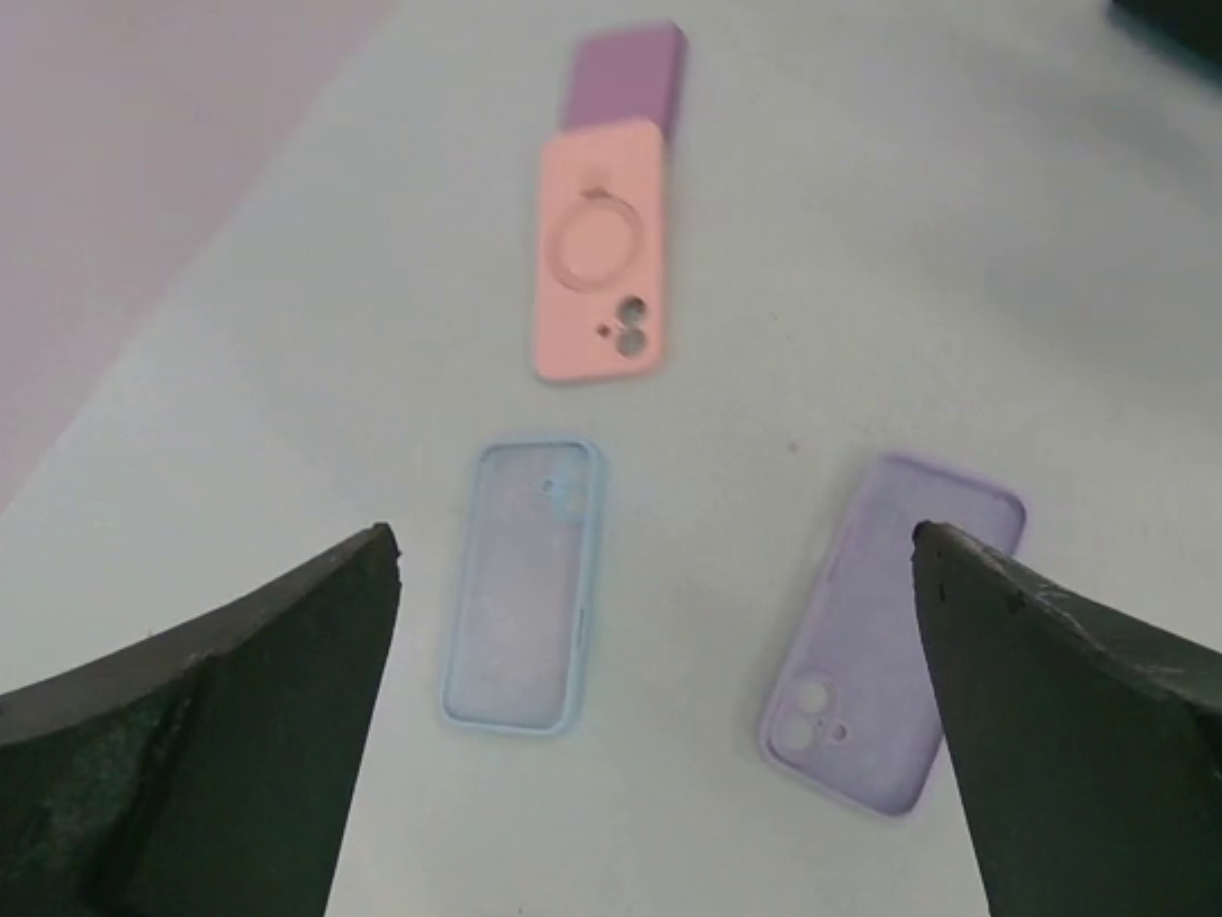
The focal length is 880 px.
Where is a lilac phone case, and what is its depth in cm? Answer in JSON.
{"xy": [852, 718], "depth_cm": 38.1}
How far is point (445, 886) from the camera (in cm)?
42.8
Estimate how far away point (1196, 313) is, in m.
0.38
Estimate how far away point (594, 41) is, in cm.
54.0
